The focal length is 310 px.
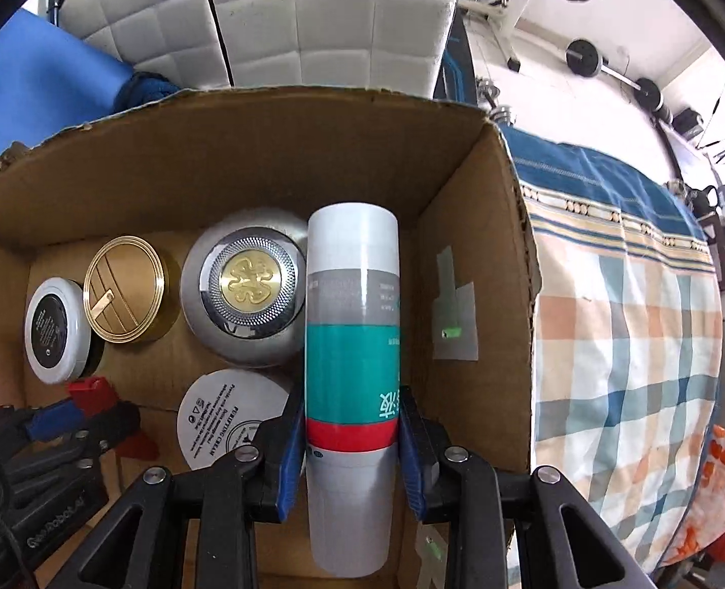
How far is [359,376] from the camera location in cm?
9.2

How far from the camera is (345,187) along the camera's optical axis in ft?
0.43

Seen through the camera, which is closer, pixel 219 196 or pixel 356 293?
pixel 356 293

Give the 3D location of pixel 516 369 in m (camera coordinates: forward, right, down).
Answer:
(0.080, 0.044, 0.021)

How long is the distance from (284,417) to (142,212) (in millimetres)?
136

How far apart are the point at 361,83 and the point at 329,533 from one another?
64.0 centimetres

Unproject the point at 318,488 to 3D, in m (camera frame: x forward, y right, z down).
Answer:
(0.091, -0.015, 0.067)

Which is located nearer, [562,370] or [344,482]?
[344,482]

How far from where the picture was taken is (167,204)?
0.13 meters

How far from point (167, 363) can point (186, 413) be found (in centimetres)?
5.3

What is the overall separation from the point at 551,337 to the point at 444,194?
12.7 cm

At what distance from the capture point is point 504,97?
1.10 metres

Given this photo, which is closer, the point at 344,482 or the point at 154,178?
the point at 344,482

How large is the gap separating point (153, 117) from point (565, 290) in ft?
0.79

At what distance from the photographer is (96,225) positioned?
138 mm

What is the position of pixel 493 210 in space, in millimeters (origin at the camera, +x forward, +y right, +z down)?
(91, 42, -27)

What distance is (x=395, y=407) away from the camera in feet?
0.33

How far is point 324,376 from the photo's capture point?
0.309 ft

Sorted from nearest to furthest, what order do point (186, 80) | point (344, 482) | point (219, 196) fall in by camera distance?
1. point (344, 482)
2. point (219, 196)
3. point (186, 80)

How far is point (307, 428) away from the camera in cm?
9.6

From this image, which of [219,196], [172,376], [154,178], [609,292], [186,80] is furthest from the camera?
[186,80]

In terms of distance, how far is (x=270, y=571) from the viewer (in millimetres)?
140
